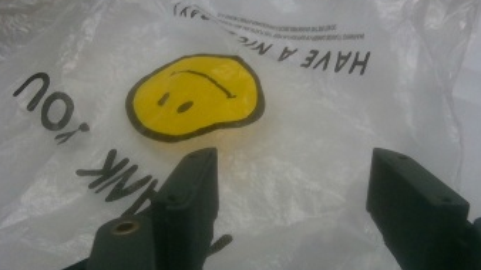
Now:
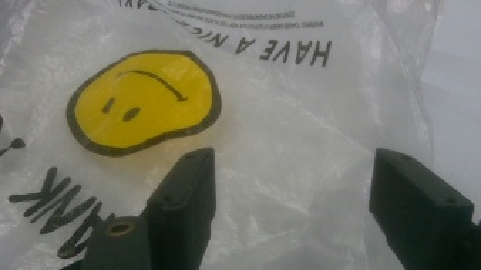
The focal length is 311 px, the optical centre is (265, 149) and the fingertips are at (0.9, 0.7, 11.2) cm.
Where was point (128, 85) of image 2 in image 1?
[181, 83]
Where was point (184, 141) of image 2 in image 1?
[233, 131]
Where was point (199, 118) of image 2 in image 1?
[246, 113]
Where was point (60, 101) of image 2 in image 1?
[120, 93]
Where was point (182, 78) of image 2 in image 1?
[231, 79]
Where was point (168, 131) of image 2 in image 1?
[219, 122]
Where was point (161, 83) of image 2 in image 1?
[211, 82]
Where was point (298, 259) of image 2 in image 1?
[333, 238]
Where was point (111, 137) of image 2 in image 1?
[166, 125]
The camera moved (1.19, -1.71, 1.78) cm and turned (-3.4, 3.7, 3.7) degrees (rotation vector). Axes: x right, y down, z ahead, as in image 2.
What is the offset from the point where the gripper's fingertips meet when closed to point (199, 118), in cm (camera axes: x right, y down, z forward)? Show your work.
Same point in image 1: (246, 113)
Lens distortion: small
With the camera's turn undone = (246, 113) rotated by (3.4, -3.7, -3.7) degrees = (223, 96)
Disparity in x = 223 - 199 = 24 px
Pixels from centre = 223 - 265 = -42 px
Depth = (focal length * move right - pixels from centre * move ahead) / disparity = (311 * 1.19 - (-42) * 1.78) / 24 = (370.09 - (-74.76)) / 24 = 444.85 / 24 = 18.5 cm
Right of the camera = (x - centre x) * depth / focal length = (199 - 265) * 18.5 / 311 = -3.9 cm
Down from the camera = (y - centre y) * depth / focal length = (118 - 149) * 18.5 / 311 = -1.8 cm
From the fingertips = (right, down, depth) - fingertips = (-3.9, -1.8, 18.5) - (0.9, 0.7, 11.2) = (-4.8, -2.5, 7.3) cm
Between the fingers? no
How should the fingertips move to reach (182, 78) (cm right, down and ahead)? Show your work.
Same point in image 1: (231, 79)
Lens distortion: small
With the camera's turn undone = (231, 79) rotated by (3.4, -3.7, -3.7) degrees = (205, 62)
Disparity in x = 205 - 182 = 23 px
Pixels from centre = 205 - 265 = -60 px
Depth = (focal length * move right - pixels from centre * move ahead) / disparity = (311 * 1.19 - (-60) * 1.78) / 23 = (370.09 - (-106.8)) / 23 = 476.89 / 23 = 20.7 cm
Right of the camera = (x - centre x) * depth / focal length = (182 - 265) * 20.7 / 311 = -5.5 cm
Down from the camera = (y - centre y) * depth / focal length = (78 - 149) * 20.7 / 311 = -4.7 cm
From the fingertips = (right, down, depth) - fingertips = (-5.5, -4.7, 20.7) - (0.9, 0.7, 11.2) = (-6.4, -5.4, 9.5) cm
Between the fingers? no
